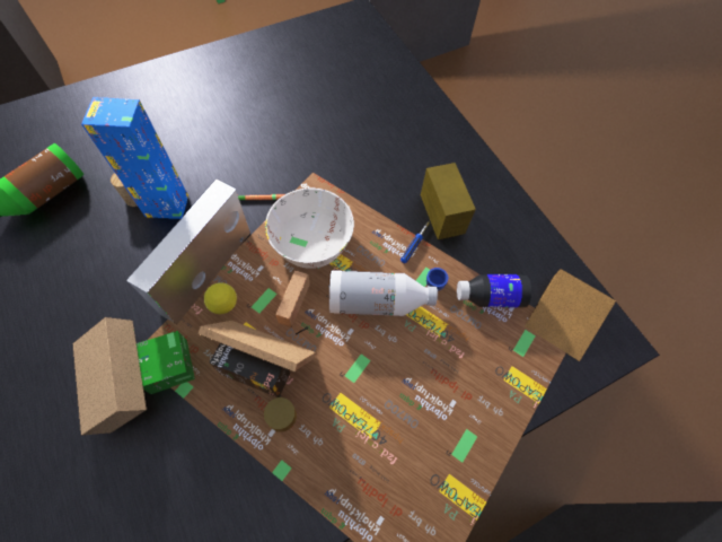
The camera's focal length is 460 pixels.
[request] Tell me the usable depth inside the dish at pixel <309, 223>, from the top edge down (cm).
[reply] 4.8
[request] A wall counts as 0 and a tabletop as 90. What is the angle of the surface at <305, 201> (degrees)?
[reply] 18
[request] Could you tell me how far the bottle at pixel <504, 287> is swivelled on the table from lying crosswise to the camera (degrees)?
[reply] 0
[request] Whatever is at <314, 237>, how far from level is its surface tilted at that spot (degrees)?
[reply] 0
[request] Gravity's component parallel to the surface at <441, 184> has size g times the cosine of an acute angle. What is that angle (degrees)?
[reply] 89
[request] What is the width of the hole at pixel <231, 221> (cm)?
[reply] 3.7
